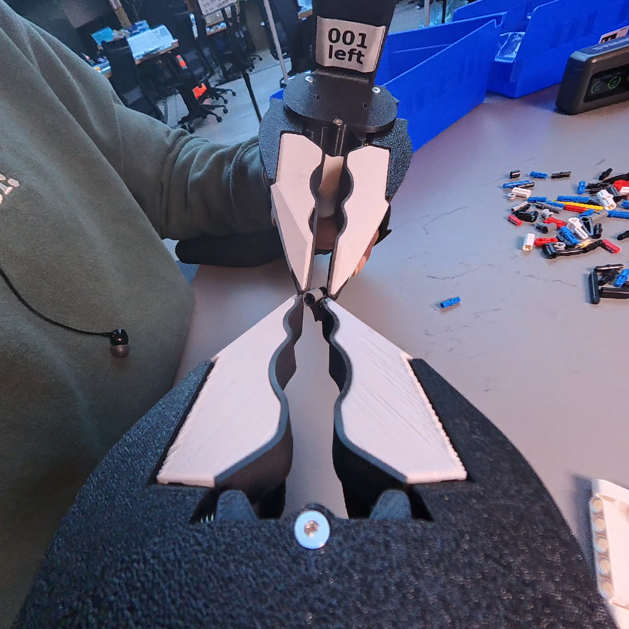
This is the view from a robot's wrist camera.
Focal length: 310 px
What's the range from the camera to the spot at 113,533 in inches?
The estimated depth of the spot at 113,533 from the camera is 2.1 inches.
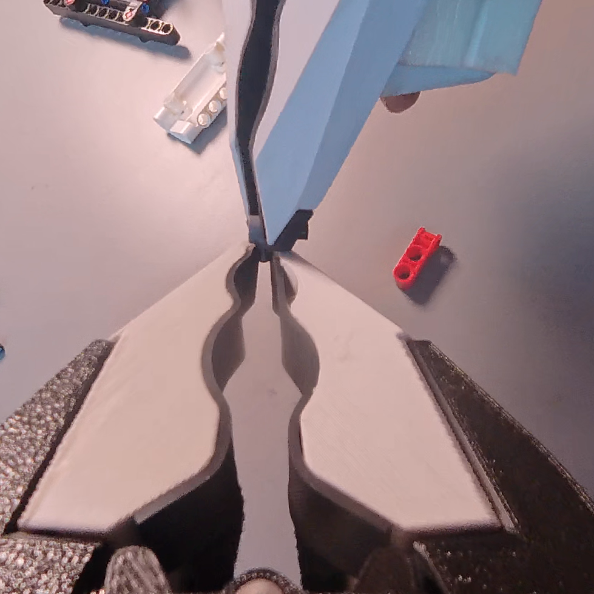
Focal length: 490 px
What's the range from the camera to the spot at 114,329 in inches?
The estimated depth of the spot at 114,329 from the camera is 8.2 inches.
